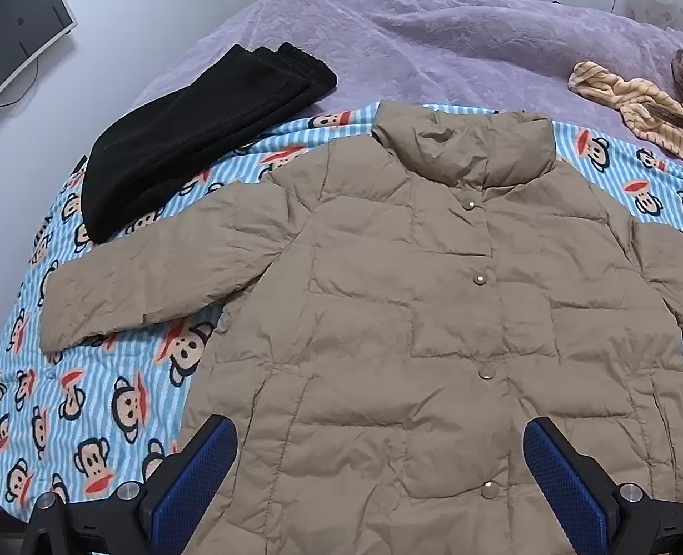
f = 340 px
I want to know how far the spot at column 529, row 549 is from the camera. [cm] 17.2 centimeters from the camera.
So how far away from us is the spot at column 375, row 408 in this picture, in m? Depth: 0.261 meters.
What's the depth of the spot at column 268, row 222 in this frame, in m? Somewhere near 0.368 meters.
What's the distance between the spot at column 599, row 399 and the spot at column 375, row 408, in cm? They're about 21.3 centimeters apart.
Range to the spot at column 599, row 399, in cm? Close to 23.1 centimeters.
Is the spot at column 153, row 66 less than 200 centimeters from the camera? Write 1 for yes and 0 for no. 1
